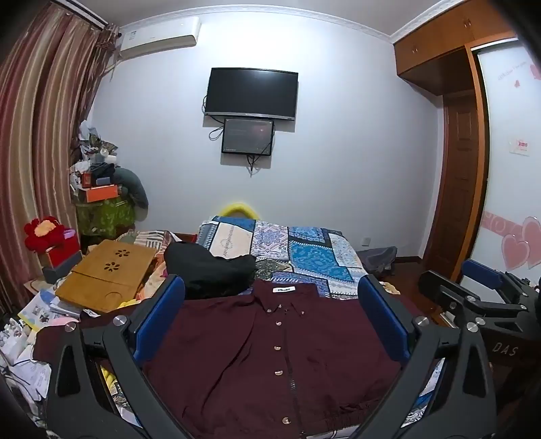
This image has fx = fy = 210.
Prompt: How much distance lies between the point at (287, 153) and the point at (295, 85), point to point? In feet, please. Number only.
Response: 2.0

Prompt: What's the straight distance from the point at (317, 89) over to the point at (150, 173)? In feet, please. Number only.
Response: 5.4

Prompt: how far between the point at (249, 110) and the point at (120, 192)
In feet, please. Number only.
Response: 4.0

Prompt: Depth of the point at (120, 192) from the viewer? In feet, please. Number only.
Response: 4.4

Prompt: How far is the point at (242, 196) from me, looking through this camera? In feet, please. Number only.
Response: 5.7

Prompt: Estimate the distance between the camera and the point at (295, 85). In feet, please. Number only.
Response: 4.7

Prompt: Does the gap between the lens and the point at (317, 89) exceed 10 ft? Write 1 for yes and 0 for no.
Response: 0

